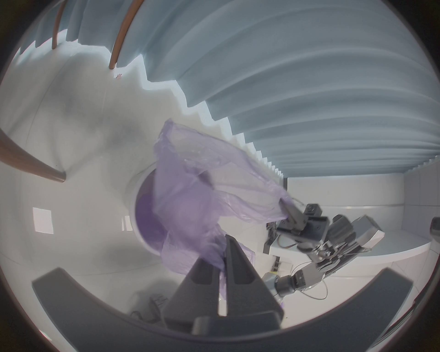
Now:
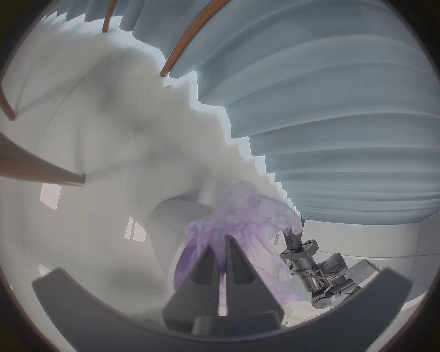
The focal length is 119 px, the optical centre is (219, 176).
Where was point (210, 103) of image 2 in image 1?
[160, 80]
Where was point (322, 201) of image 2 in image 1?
[297, 155]
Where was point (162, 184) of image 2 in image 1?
[130, 162]
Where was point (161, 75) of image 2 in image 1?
[110, 68]
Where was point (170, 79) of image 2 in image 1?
[118, 69]
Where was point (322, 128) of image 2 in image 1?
[272, 80]
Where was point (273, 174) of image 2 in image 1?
[241, 135]
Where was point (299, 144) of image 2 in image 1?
[254, 100]
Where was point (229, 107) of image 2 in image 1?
[180, 79]
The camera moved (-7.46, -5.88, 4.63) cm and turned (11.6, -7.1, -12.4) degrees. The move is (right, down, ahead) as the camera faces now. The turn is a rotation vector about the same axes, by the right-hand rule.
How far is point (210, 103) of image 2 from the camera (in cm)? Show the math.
In image 1: (160, 80)
Lens distortion: too large to triangulate
Depth by eye ≈ 43.1 cm
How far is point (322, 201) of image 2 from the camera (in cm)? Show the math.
In image 1: (297, 155)
Lens distortion: too large to triangulate
Depth by eye ≈ 94.4 cm
